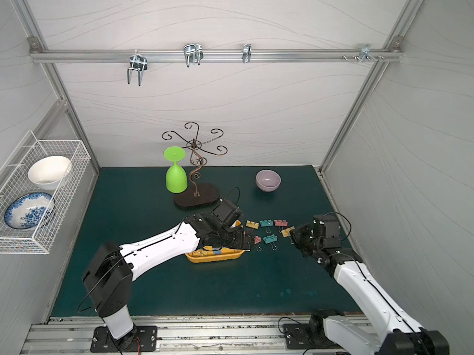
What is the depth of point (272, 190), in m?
1.11
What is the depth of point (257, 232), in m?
1.01
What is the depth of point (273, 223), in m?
1.02
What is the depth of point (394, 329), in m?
0.42
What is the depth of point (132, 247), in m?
0.48
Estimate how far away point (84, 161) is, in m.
0.79
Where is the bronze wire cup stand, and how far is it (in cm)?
(197, 194), 110.9 cm
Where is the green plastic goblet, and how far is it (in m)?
(176, 180), 0.885 m
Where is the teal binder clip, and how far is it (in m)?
(267, 223), 0.999 m
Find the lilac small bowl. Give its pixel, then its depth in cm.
(267, 180), 116.6 cm
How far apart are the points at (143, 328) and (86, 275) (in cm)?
38.9
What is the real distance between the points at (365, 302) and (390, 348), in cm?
9.6
